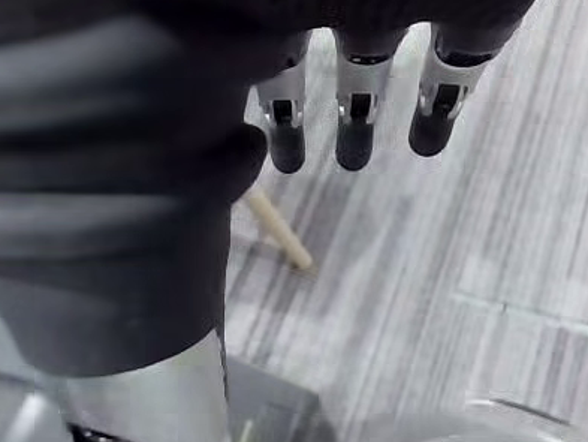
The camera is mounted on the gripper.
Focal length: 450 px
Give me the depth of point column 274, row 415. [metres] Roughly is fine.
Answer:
Maybe 0.56 metres.
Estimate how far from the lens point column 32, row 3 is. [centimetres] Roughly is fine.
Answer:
5 centimetres or so.
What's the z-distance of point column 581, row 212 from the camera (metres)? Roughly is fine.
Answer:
Approximately 0.57 metres.
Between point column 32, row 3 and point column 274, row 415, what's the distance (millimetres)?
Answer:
It's about 574 millimetres.
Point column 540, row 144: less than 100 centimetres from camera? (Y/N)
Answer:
Y
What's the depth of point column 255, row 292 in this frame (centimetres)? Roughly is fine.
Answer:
About 66 centimetres from the camera.
